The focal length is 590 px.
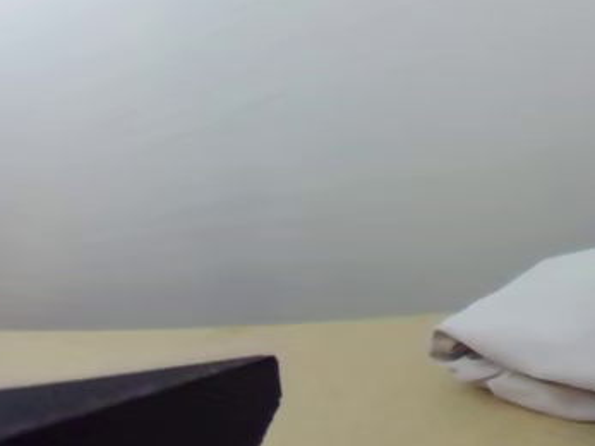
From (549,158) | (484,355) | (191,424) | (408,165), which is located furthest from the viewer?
(408,165)

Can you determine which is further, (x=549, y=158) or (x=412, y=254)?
(x=412, y=254)

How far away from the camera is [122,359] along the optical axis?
2.030ft

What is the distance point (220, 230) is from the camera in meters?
0.791

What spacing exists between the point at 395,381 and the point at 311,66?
0.400 m

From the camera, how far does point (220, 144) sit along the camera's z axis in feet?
2.502

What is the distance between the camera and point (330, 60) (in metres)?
0.679

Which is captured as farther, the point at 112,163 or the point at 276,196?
the point at 112,163

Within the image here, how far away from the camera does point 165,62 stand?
2.531 feet

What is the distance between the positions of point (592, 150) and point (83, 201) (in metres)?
0.728

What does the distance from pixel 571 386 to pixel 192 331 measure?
0.454 meters

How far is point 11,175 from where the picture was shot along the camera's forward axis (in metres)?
0.952

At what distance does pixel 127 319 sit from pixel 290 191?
0.365 metres

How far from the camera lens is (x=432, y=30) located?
2.038 feet

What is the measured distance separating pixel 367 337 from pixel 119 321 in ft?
1.688

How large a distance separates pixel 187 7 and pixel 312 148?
26.0 centimetres

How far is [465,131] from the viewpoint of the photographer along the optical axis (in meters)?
0.631

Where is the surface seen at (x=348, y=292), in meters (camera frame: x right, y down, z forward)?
(0.063, 0.086, 0.733)

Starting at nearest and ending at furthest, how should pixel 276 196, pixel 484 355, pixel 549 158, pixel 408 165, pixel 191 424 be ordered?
pixel 191 424 < pixel 484 355 < pixel 549 158 < pixel 408 165 < pixel 276 196

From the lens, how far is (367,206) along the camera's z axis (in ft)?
2.291

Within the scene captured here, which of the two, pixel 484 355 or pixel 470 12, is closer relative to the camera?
pixel 484 355

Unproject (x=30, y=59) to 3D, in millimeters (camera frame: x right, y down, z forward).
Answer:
(-458, -258, 880)

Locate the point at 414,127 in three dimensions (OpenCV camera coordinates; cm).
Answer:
(13.0, -10.8, 65.5)
